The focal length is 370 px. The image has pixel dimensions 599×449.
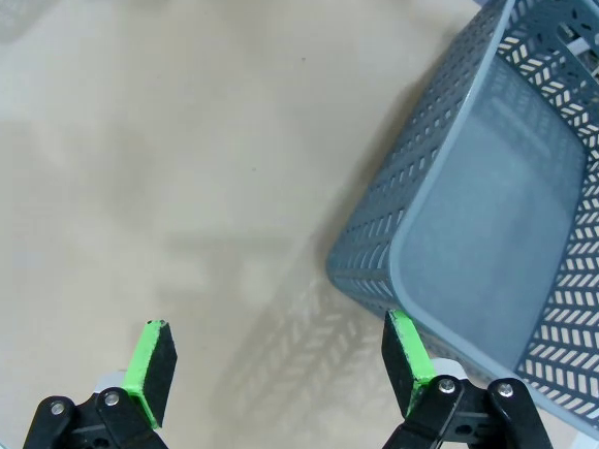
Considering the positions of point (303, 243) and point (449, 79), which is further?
point (303, 243)

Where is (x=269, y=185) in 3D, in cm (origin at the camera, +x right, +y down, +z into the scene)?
(-2.1, -2.6, 25.4)

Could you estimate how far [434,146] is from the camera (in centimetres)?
14.9

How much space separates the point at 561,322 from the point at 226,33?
0.37 meters

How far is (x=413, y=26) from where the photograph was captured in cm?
29.9

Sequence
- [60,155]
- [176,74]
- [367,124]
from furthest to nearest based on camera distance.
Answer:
[367,124] > [176,74] > [60,155]

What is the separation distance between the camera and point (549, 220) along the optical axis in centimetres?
30.5

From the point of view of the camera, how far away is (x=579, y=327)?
240mm

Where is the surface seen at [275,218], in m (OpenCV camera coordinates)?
(-0.016, -0.004, 0.252)

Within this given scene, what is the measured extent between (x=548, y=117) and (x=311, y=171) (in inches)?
10.61

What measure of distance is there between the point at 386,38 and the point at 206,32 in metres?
0.15

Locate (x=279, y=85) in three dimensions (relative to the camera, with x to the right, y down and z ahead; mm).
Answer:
(-15, -102, 264)

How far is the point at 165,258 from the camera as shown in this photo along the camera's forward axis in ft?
0.77

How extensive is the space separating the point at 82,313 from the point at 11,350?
0.07 m

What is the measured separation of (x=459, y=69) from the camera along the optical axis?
0.630ft

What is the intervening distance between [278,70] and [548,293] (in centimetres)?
30.8

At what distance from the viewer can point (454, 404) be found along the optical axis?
0.08 metres

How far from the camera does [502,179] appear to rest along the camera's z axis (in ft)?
0.97

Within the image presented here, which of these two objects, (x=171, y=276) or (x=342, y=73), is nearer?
(x=171, y=276)

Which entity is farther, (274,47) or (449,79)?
(274,47)

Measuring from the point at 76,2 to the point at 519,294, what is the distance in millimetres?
456

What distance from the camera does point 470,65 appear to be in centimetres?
17.1

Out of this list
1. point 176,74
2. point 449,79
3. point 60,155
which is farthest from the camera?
point 176,74
